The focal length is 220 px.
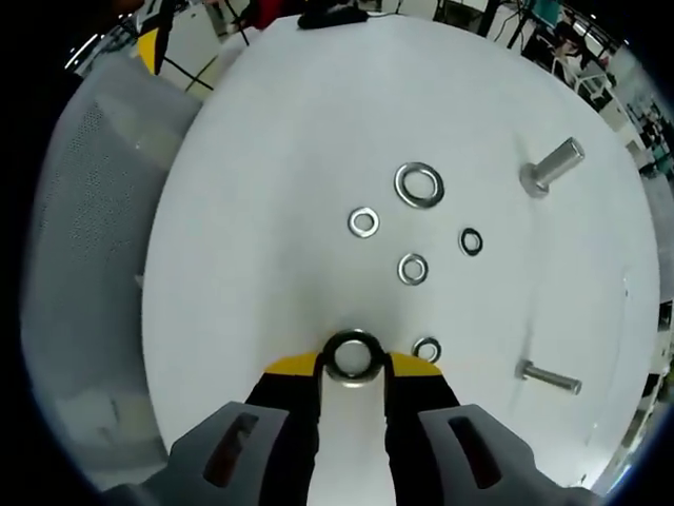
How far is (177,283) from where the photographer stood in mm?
132

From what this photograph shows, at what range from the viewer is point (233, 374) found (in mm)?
120

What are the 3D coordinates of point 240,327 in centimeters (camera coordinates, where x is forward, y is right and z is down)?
(12.5, -6.5, 4.3)

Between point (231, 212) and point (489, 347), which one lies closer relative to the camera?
point (489, 347)

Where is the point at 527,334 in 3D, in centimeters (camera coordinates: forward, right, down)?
(11.6, 13.4, 5.6)

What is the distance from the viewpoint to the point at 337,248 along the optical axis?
5.20 inches

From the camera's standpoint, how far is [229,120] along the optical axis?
157 millimetres

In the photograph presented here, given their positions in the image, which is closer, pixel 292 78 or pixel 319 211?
pixel 319 211

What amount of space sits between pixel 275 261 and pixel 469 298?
0.403ft

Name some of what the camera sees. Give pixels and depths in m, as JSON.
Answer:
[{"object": "large washer", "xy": [353, 356], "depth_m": 0.120}]

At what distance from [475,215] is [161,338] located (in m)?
0.25

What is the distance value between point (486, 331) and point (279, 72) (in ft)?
0.97

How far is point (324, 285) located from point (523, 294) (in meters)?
0.14

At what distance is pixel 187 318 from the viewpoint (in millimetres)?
127

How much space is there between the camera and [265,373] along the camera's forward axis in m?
0.08

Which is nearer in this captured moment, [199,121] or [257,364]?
[257,364]

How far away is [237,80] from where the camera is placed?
0.17 m

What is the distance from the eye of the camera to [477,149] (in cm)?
14.3
